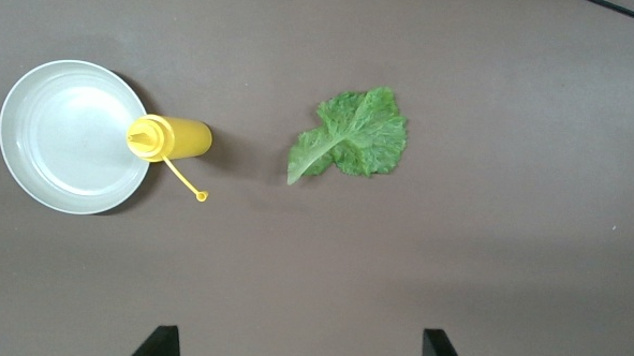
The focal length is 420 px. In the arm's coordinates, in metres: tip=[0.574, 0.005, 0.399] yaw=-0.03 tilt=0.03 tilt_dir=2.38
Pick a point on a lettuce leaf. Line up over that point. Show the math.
Lettuce leaf: at (351, 135)
Where the gripper would land: (327, 202)
Error right in the image ≈ 0.032 m
Error up in the image ≈ 0.088 m
Image right, in the arm's axes = (cos(yaw), sin(yaw)) = (cos(-0.03), sin(-0.03)) = (1.000, -0.030)
Image up, in the arm's axes = (-sin(yaw), cos(yaw)) = (0.030, 1.000)
Move = error right × image right + error up × image up = 0.032 × (1.000, -0.030) + 0.088 × (0.030, 1.000) = (0.035, 0.087) m
New position = tip + move = (0.574, 0.005) + (0.035, 0.087) = (0.609, 0.092) m
Length of the move = √(0.035² + 0.087²) = 0.094 m
Lined up before moving (within 0.02 m)? 0.094 ≥ 0.02, so no
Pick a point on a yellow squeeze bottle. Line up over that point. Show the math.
Yellow squeeze bottle: at (171, 137)
Where the gripper would land: (327, 202)
Error right in the image ≈ -0.154 m
Error up in the image ≈ 0.085 m
Image right, in the arm's axes = (cos(yaw), sin(yaw)) = (cos(-0.03), sin(-0.03)) = (1.000, -0.030)
Image up, in the arm's axes = (-sin(yaw), cos(yaw)) = (0.030, 1.000)
Move = error right × image right + error up × image up = -0.154 × (1.000, -0.030) + 0.085 × (0.030, 1.000) = (-0.151, 0.090) m
New position = tip + move = (0.574, 0.005) + (-0.151, 0.090) = (0.423, 0.095) m
Length of the move = √((-0.151)² + 0.090²) = 0.176 m
Lined up before moving (within 0.02 m)? 0.176 ≥ 0.02, so no
